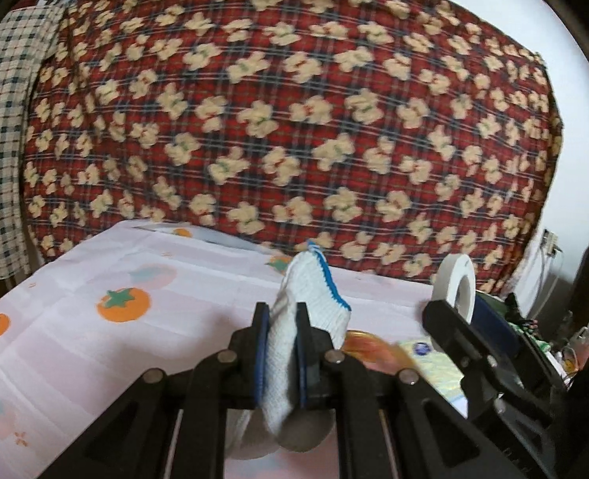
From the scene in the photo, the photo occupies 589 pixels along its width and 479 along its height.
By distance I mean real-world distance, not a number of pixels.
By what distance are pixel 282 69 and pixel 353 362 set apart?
0.478 metres

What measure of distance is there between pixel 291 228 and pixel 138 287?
1.038 ft

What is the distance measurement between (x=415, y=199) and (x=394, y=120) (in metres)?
0.171

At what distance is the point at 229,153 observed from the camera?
0.436 meters

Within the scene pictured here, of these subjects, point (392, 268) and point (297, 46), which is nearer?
point (297, 46)

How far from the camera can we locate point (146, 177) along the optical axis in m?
0.462

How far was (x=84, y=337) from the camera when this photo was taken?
0.181m

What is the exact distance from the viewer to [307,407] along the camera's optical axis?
0.063 m

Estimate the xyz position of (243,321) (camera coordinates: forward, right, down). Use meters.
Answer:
(0.306, -0.068, 0.111)

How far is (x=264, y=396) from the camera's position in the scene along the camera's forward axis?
0.075m

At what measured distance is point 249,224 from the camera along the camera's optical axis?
0.498 m

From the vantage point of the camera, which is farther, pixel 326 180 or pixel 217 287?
pixel 326 180

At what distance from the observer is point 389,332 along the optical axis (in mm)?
348

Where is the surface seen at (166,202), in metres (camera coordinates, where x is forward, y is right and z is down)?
(0.491, -0.292, -0.088)

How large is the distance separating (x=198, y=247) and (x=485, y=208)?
2.380 ft

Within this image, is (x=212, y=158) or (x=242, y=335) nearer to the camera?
(x=242, y=335)

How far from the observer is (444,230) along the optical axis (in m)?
0.511
